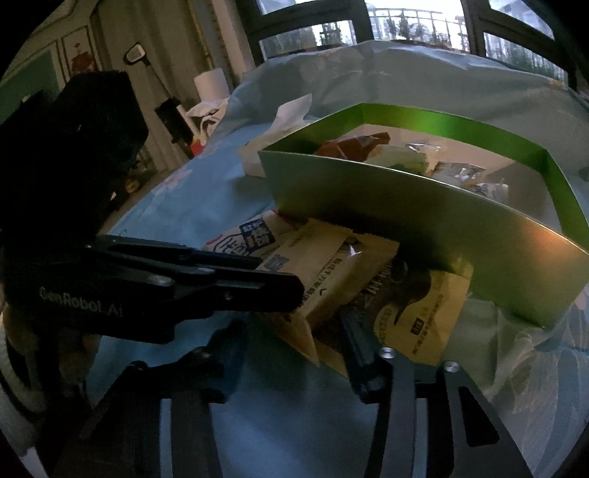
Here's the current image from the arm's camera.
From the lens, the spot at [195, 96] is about 1.09 m away.
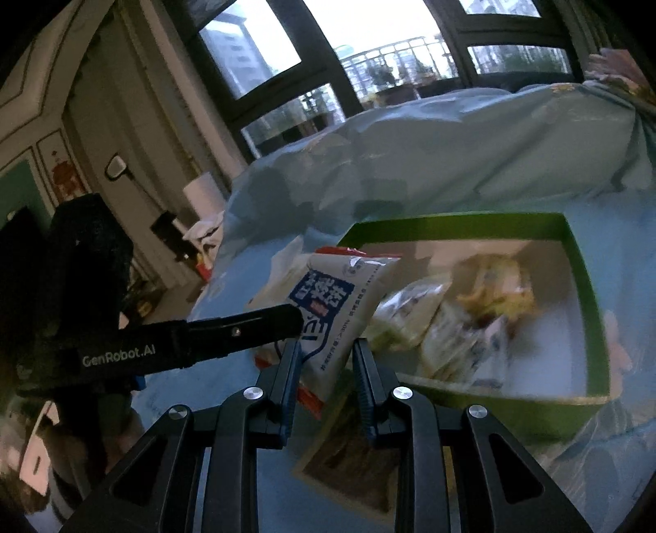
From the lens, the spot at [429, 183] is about 0.43 m away.
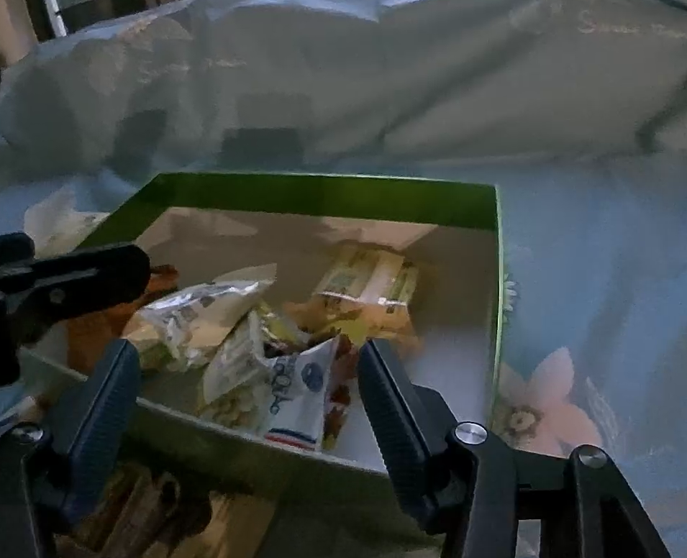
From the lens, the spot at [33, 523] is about 0.05 m away.
